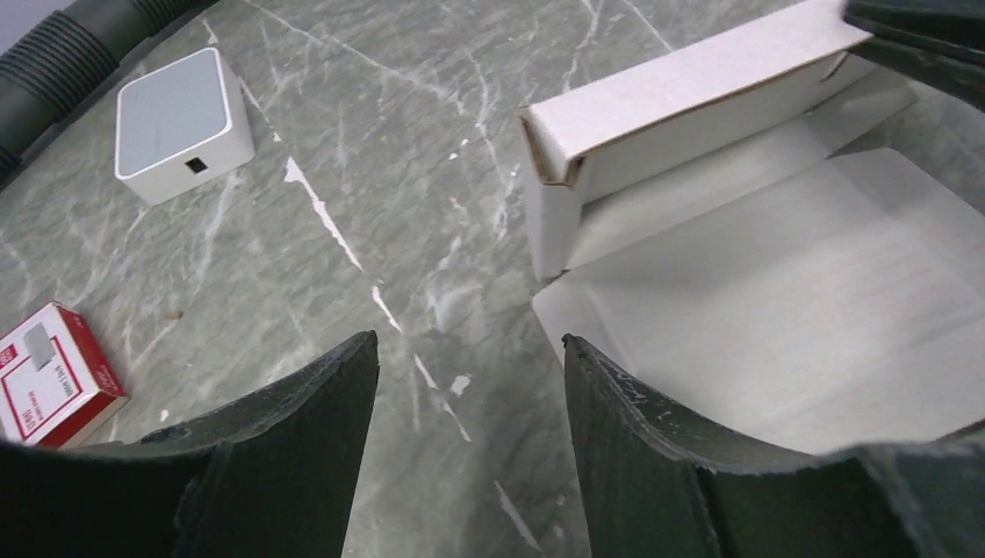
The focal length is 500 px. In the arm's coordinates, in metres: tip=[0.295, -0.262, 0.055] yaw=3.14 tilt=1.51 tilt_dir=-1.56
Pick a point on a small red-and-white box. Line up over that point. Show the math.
Small red-and-white box: at (63, 395)
Spot straight below the gripper: (496, 394)
Offset right in the image ≈ -0.179 m
Offset up in the image ≈ 0.007 m
Image right, in the arm's axes = (cos(yaw), sin(yaw)) = (cos(3.14), sin(3.14)) = (-1.000, 0.002)
Image up, in the arm's axes = (-sin(yaw), cos(yaw)) = (-0.002, -1.000)
Move = offset right * image right + offset up * image up = -0.179 * (-1.000, 0.002) + 0.007 * (-0.002, -1.000) = (0.179, -0.007) m
Goal = tip + move = (0.295, -0.262) + (0.179, -0.007) = (0.474, -0.269) m
Distance to move = sqrt(0.179^2 + (-0.007)^2) = 0.179 m
Lined up before the move (within 0.02 m)? 0.179 >= 0.02, so no
